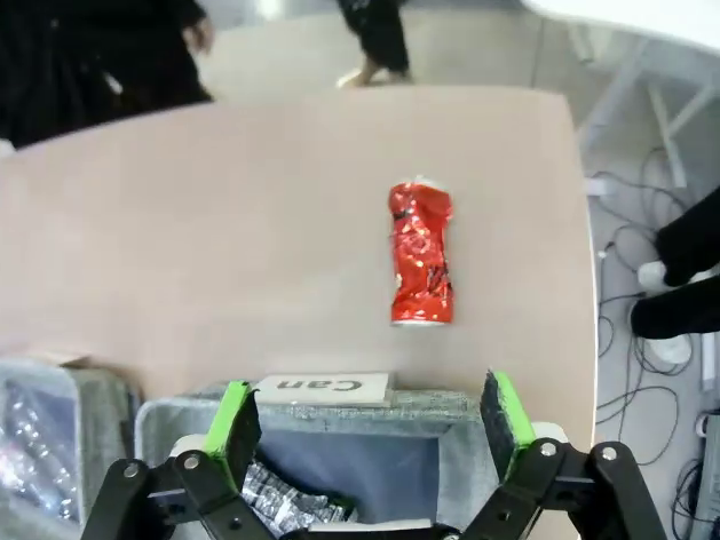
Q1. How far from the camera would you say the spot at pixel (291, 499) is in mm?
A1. About 303 millimeters

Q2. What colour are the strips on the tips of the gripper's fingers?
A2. Bright green

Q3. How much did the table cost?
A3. Can't tell from the photo

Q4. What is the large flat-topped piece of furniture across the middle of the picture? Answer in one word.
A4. Table

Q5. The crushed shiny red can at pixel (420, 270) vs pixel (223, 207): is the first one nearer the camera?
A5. Yep

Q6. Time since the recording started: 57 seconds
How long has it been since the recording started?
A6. 57 seconds

